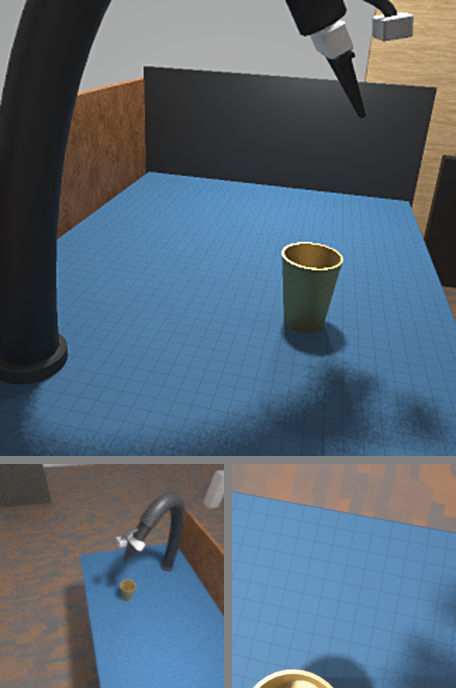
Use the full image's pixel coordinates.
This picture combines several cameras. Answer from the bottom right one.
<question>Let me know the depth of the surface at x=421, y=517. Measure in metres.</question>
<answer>Around 1.36 metres.</answer>
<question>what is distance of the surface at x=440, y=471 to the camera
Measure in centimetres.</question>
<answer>Looks like 140 centimetres.</answer>
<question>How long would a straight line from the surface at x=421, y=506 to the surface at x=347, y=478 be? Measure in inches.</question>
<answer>Best guess: 12 inches.</answer>
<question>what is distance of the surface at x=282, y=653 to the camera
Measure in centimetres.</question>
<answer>The camera is 39 centimetres from the surface at x=282, y=653.</answer>
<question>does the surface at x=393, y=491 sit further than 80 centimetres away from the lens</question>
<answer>yep</answer>
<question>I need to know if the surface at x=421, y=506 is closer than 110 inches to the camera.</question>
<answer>yep</answer>
